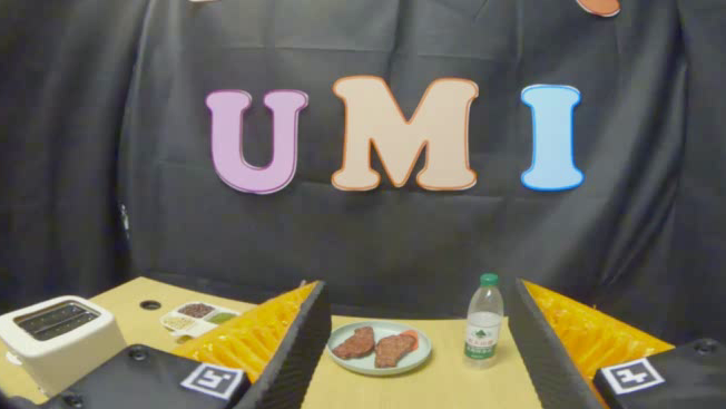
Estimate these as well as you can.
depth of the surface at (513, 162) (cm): 84.1
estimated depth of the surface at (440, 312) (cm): 94.2
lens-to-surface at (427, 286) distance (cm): 93.4
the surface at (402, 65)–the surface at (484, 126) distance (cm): 27.4
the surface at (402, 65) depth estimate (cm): 84.8
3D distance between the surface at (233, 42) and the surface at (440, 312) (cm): 103.6
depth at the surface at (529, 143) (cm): 82.6
